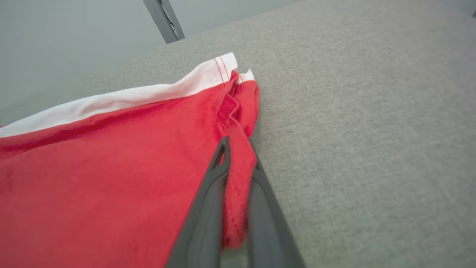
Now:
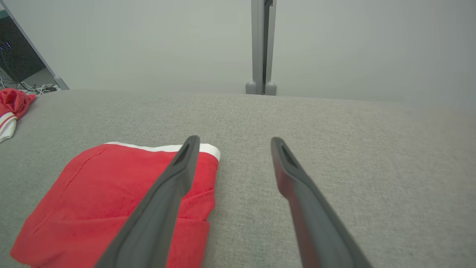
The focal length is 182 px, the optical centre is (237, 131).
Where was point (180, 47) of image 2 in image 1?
[71, 37]
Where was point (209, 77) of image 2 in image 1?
[121, 59]
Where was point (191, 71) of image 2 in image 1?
[99, 60]
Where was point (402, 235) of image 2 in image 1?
[281, 116]
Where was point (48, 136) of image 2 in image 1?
out of view
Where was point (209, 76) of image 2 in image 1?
[120, 58]
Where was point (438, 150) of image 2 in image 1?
[327, 24]
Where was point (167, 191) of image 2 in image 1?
on the gripper
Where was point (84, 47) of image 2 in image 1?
out of view
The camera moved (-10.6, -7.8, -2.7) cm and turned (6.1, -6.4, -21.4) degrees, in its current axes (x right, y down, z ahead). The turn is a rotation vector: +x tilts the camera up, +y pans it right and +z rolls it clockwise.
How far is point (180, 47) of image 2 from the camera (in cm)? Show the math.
In image 1: (71, 37)
Lens distortion: too large to triangulate
Depth by eye ≈ 61.4 cm
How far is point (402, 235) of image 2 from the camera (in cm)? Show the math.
In image 1: (281, 116)
Lens distortion: too large to triangulate
Depth by eye ≈ 16.2 cm
